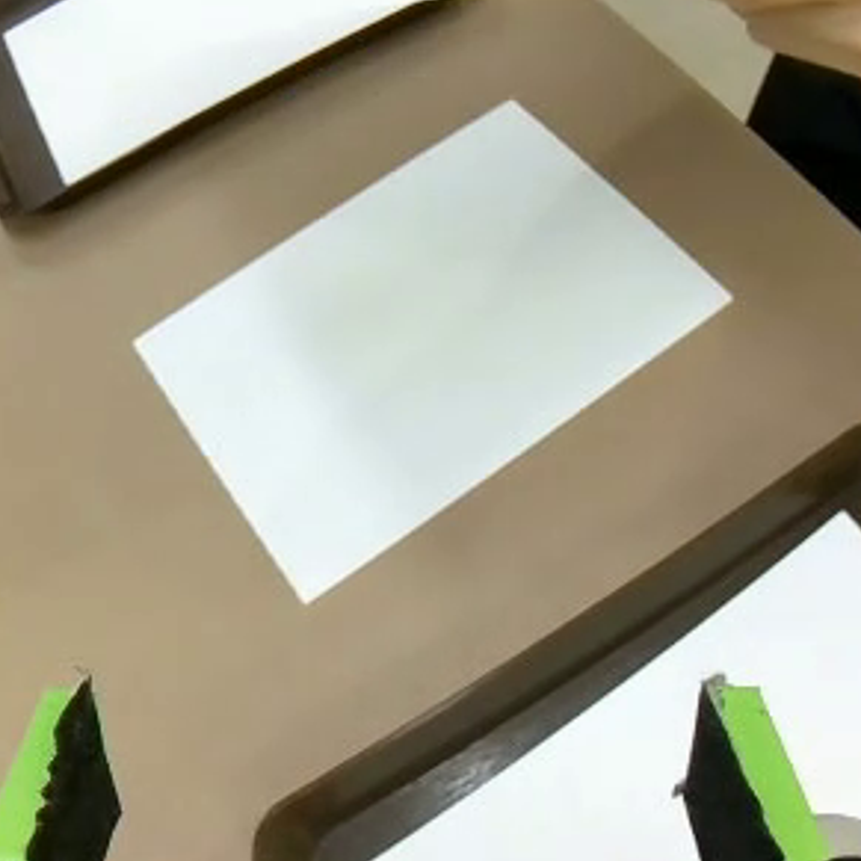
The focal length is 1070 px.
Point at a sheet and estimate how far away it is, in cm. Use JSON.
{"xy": [466, 303], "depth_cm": 62.3}
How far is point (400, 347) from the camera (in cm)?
61.7
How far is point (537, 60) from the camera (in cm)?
71.0
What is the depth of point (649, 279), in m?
0.612
